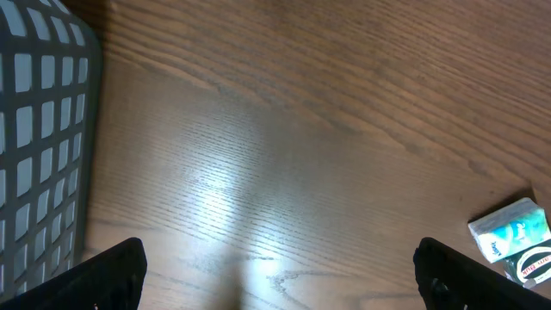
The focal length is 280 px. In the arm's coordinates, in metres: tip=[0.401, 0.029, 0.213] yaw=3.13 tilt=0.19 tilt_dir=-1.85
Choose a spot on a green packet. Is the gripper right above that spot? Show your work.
Green packet: at (511, 229)
Going straight down, the gripper lands at: (266, 133)
Offset right in the picture ≈ 0.287 m
Offset up in the picture ≈ -0.110 m
Picture right, in the arm's axes = (cos(yaw), sin(yaw)) = (cos(3.13), sin(3.13)) = (-1.000, 0.012)
Picture up, in the arm's axes = (-sin(yaw), cos(yaw)) = (-0.012, -1.000)
Move = offset right × picture right + offset up × picture up = 0.287 × (-1.000, 0.012) + (-0.110) × (-0.012, -1.000) = (-0.286, 0.113) m
New position = tip + move = (0.401, 0.029) + (-0.286, 0.113) = (0.115, 0.142) m
Length of the move = √((-0.286)² + 0.113²) = 0.308 m
Lined up (within 0.02 m)? 0.308 ≥ 0.02, so no
